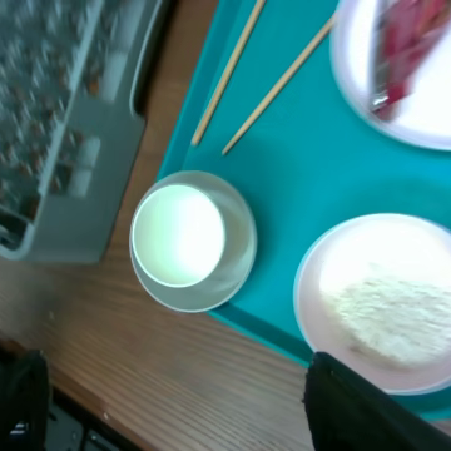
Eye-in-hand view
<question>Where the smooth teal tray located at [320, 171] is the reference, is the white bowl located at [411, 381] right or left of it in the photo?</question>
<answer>Right</answer>
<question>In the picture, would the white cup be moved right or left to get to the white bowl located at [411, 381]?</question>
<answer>Right</answer>
